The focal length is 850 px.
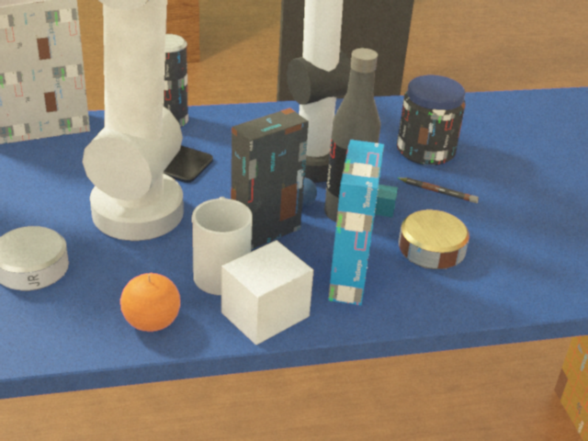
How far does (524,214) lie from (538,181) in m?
0.09

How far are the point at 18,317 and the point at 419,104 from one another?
606 mm

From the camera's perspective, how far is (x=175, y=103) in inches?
49.65

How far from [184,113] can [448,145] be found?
395 mm

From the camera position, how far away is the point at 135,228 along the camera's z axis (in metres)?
1.05

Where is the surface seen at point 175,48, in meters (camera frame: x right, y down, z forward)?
(-0.169, -0.245, 1.212)

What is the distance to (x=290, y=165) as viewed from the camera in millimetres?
1034

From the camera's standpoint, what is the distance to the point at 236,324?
95.7 cm

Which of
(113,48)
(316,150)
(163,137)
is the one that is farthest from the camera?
(316,150)

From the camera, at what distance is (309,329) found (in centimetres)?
96.2

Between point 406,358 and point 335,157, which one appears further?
point 406,358

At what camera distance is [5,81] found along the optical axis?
117.9cm

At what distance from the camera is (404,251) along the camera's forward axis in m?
1.07

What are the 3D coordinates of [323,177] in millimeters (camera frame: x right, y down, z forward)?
(42, -60, 1191)

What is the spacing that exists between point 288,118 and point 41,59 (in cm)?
39.3

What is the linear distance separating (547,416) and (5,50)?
1.42m

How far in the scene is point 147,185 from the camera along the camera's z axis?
101.8 centimetres

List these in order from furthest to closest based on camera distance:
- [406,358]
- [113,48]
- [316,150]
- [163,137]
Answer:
[406,358]
[316,150]
[163,137]
[113,48]

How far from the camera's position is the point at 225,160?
4.038 ft

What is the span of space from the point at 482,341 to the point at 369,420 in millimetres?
963

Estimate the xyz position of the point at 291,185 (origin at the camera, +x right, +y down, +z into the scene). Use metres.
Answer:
(-0.003, -0.044, 1.053)

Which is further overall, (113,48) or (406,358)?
(406,358)

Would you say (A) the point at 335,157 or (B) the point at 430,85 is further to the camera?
(B) the point at 430,85
